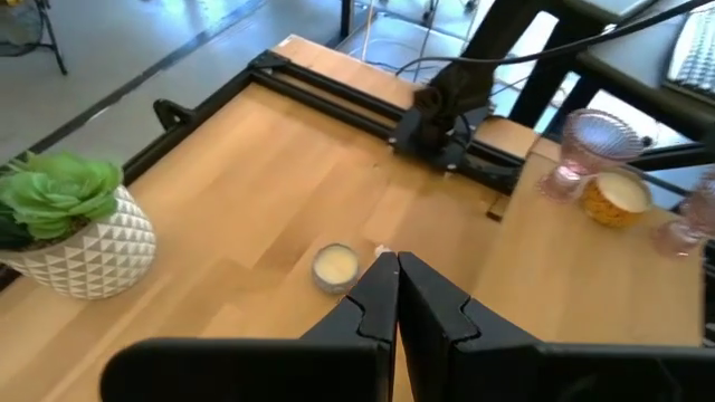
(1) How far are the surface at (389, 92) and the surface at (564, 106) from each other?
Options: 237 millimeters | 437 millimeters
Solution: 437 millimeters
(2) depth of the surface at (527, 259)
Options: 200 millimeters | 360 millimeters
Solution: 360 millimeters
(3) Identify the one closer to the camera: the surface at (181, 149) or the surface at (389, 92).
Options: the surface at (389, 92) | the surface at (181, 149)
Solution: the surface at (181, 149)
(4) At what distance from the camera does the surface at (565, 22) appear?
Options: 727 millimeters | 446 millimeters
Solution: 727 millimeters
(5) How far apart are the surface at (527, 259) and the surface at (565, 22) in real space, point to point?
Options: 301 millimeters | 614 millimeters
Solution: 614 millimeters
(6) Could you work out the distance between the surface at (181, 149) and the surface at (296, 80)?
Options: 951 millimeters | 488 millimeters | 251 millimeters
Solution: 251 millimeters
(7) Out of the surface at (296, 80) and the surface at (637, 306), which one is the farther away?
Options: the surface at (637, 306) | the surface at (296, 80)
Solution: the surface at (296, 80)
